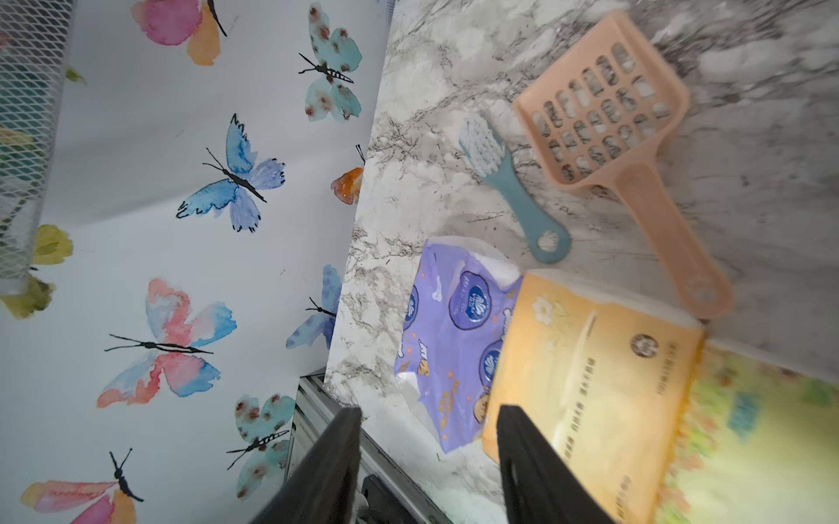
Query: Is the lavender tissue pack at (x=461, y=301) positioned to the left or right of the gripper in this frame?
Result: Right.
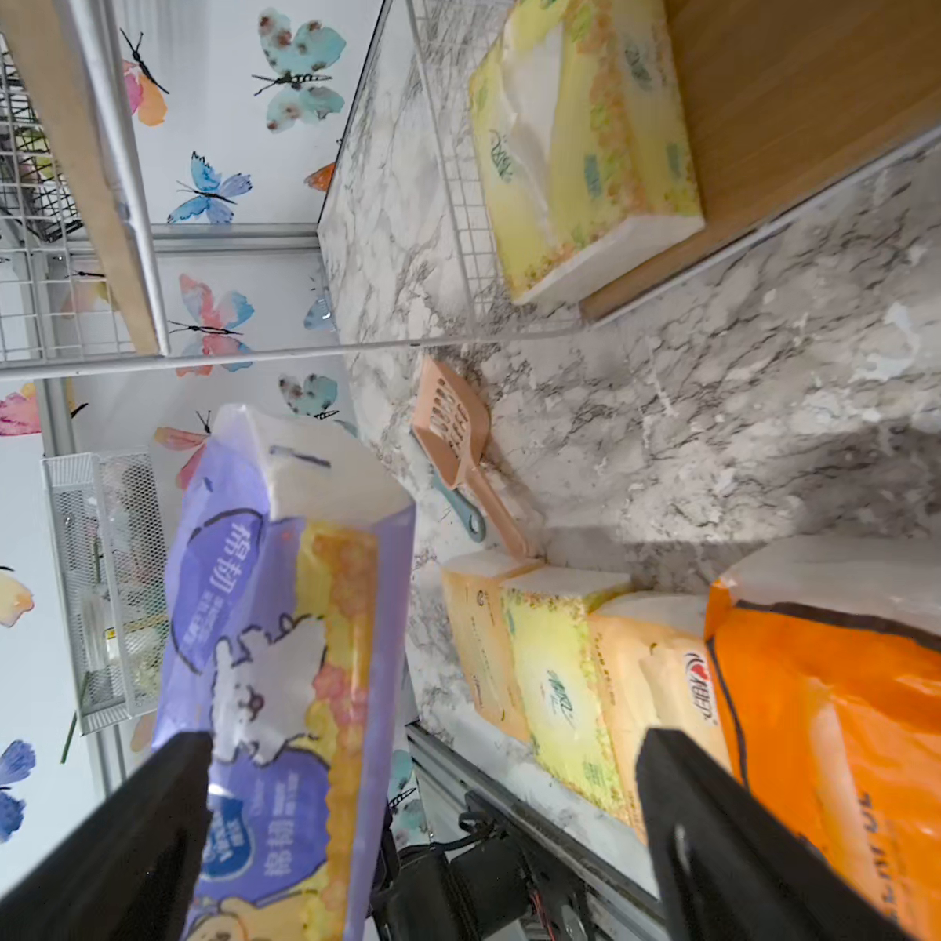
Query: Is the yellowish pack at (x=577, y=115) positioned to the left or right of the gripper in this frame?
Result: Right.
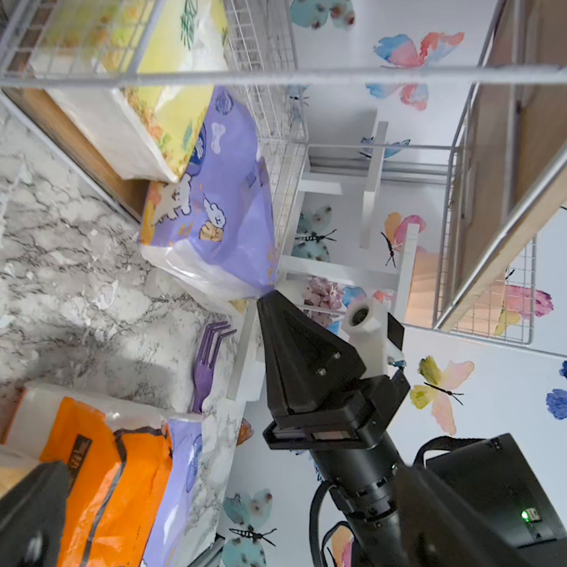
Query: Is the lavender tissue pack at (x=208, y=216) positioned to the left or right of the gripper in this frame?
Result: Left.
